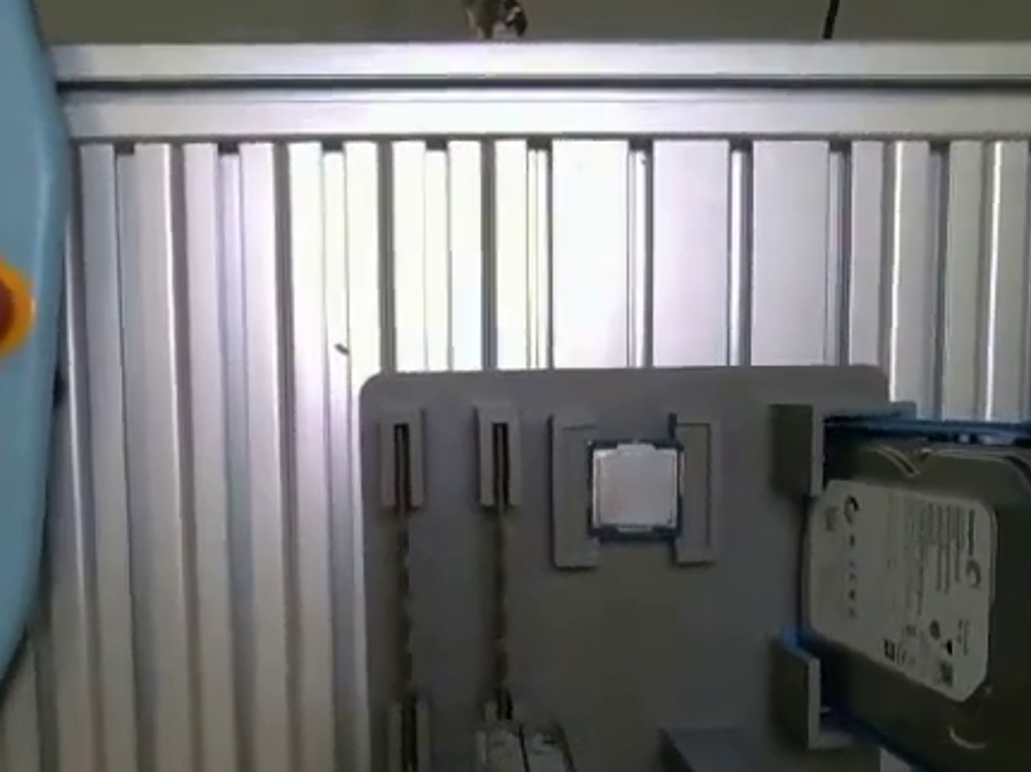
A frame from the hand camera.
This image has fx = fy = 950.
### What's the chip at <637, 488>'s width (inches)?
1.3

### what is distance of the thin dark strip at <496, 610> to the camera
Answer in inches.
14.6

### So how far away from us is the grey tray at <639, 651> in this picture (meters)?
0.374

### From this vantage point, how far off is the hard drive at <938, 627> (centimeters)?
27.8

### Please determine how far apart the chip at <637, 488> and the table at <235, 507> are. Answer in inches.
6.1

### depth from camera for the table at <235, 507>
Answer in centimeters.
37.3

